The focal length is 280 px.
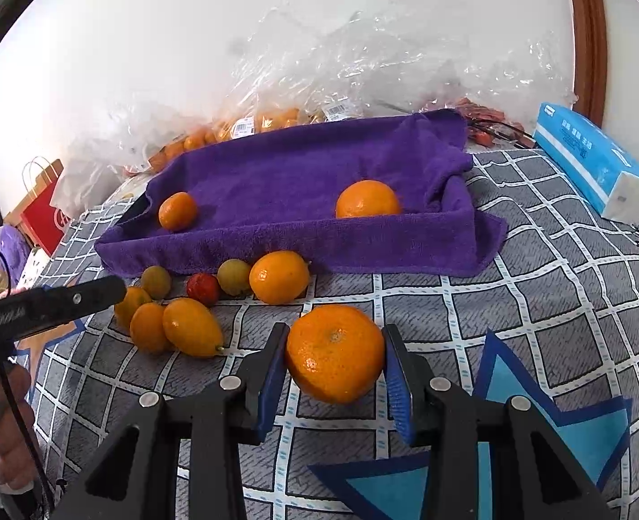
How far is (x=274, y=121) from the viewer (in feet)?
1.261

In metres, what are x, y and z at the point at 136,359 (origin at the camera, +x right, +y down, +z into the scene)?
(-0.128, 0.069, 0.153)

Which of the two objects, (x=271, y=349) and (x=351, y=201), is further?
(x=351, y=201)

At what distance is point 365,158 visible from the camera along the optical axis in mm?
282

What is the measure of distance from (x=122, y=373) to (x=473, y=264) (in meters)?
0.246

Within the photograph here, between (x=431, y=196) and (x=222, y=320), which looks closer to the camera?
(x=222, y=320)

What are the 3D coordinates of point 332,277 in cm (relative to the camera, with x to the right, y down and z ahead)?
(0.8, 1.1, 18.1)

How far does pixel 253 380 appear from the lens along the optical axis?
80 millimetres

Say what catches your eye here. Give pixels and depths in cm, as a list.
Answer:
- mandarin [334,353]: 9.7 cm
- purple-towel tray [285,243]: 17.2 cm

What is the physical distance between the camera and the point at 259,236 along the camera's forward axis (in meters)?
0.173

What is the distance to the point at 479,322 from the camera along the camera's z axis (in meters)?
0.131

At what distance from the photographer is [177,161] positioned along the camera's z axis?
0.337 m

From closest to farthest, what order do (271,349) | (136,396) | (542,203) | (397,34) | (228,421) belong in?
(228,421), (271,349), (136,396), (542,203), (397,34)

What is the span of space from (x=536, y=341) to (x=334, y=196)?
194 mm

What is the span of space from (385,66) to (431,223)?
10.30 inches

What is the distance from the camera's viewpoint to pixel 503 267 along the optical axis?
152 mm

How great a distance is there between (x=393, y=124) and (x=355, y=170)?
8.9 cm

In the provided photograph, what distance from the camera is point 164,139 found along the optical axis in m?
0.401
